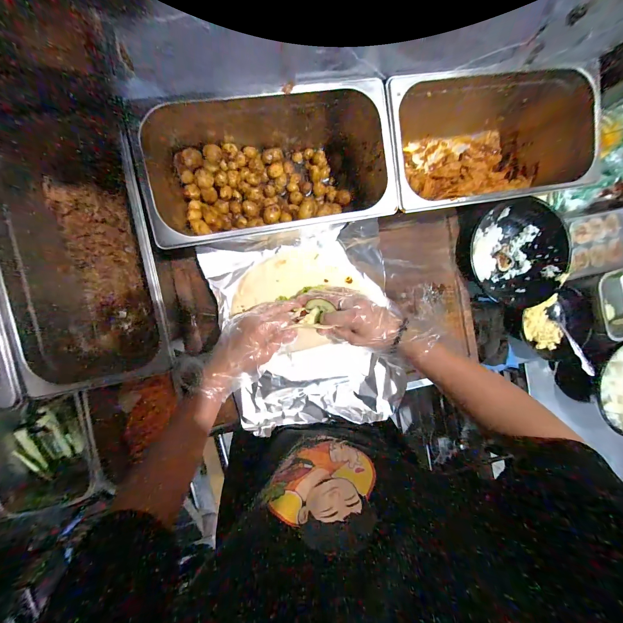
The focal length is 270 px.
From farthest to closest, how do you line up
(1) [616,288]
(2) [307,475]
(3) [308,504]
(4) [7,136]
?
(1) [616,288]
(4) [7,136]
(2) [307,475]
(3) [308,504]

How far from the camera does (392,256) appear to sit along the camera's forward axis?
1.598ft

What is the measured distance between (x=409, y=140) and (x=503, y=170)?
19.3cm

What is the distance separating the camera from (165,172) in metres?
0.368

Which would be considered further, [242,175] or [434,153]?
[434,153]

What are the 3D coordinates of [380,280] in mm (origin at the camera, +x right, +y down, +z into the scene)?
(120, -55, 468)

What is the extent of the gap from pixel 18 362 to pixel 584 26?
789 mm

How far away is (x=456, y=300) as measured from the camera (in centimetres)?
49.8

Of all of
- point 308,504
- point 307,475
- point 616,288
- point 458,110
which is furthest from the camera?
point 616,288

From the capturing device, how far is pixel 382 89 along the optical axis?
346 mm

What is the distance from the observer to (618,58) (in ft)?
1.176

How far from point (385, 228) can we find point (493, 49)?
0.836 feet

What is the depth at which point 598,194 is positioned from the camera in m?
0.543

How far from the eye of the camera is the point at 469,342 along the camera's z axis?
0.505 meters

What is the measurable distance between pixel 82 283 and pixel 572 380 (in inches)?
35.26

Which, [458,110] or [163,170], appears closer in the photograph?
[163,170]

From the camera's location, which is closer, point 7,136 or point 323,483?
point 323,483

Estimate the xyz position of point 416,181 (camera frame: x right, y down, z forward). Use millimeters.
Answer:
(190, -236, 487)

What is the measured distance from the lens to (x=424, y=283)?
1.607ft

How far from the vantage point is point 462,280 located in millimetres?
499

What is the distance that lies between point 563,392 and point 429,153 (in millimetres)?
567

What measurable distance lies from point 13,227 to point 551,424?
26.57 inches

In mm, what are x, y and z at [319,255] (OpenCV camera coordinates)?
(14, -96, 459)
